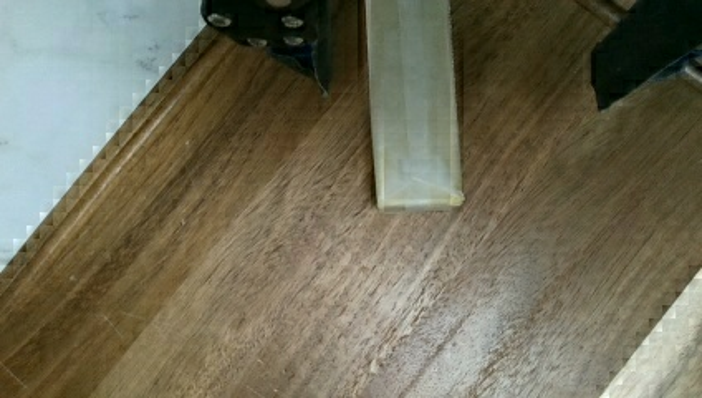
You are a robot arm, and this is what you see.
> Along the viewing direction, how far away is the spot at pixel (189, 118)? Use inches. Reply in plain English.
The spot at pixel (189, 118) is at a depth of 9.0 in.
> What's the range from the camera to the spot at pixel (358, 272)? Use inches. Reply in plain English.
From the lens, the spot at pixel (358, 272) is about 8.5 in away.
> Quick one: depth of the spot at pixel (247, 68)? Use inches. Reply in plain English.
The spot at pixel (247, 68) sits 9.0 in from the camera.
> Is the spot at pixel (567, 63) less than 17 in from the camera? (yes/no)
Yes.
> What's the camera depth reading for the spot at pixel (73, 22)? Use inches. Reply in plain English.
In this image, the depth of the spot at pixel (73, 22) is roughly 9.9 in.
> Please report the distance between the lens and the spot at pixel (343, 267). Use inches. Reply in plain English.
The distance between the camera and the spot at pixel (343, 267) comes out to 8.6 in.
